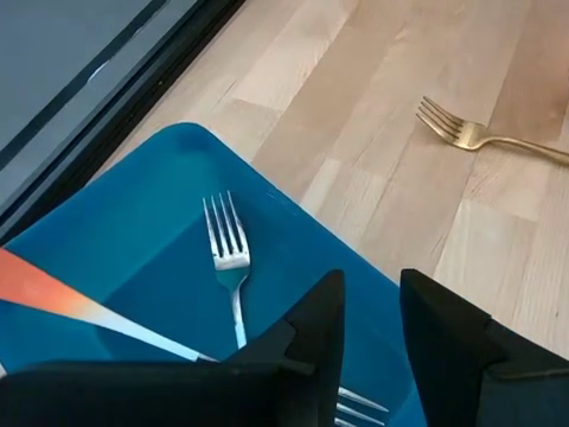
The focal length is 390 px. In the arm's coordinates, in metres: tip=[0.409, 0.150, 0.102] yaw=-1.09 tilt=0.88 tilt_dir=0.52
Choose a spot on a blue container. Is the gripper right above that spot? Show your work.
Blue container: at (120, 242)
Where the gripper would land: (366, 357)
Gap right in the image ≈ -0.136 m
Gap up in the image ≈ 0.059 m
Image right, in the arm's axes = (cos(yaw), sin(yaw)) = (cos(-1.09), sin(-1.09)) = (0.462, -0.887)
Image up, in the arm's axes = (-sin(yaw), cos(yaw)) = (0.887, 0.462)
Move = gap right × image right + gap up × image up = -0.136 × (0.462, -0.887) + 0.059 × (0.887, 0.462) = (-0.010, 0.148) m
New position = tip + move = (0.409, 0.150) + (-0.010, 0.148) = (0.399, 0.298) m
Distance to move = √((-0.010)² + 0.148²) = 0.148 m
Lined up (within 0.02 m)? 0.148 ≥ 0.02, so no
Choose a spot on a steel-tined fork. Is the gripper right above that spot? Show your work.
Steel-tined fork: at (228, 237)
Where the gripper would land: (366, 357)
Gap right in the image ≈ -0.082 m
Gap up in the image ≈ 0.068 m
Image right, in the arm's axes = (cos(yaw), sin(yaw)) = (cos(-1.09), sin(-1.09)) = (0.462, -0.887)
Image up, in the arm's axes = (-sin(yaw), cos(yaw)) = (0.887, 0.462)
Move = gap right × image right + gap up × image up = -0.082 × (0.462, -0.887) + 0.068 × (0.887, 0.462) = (0.022, 0.104) m
New position = tip + move = (0.409, 0.150) + (0.022, 0.104) = (0.431, 0.254) m
Distance to move = √(0.022² + 0.104²) = 0.106 m
Lined up (within 0.02 m)? 0.106 ≥ 0.02, so no
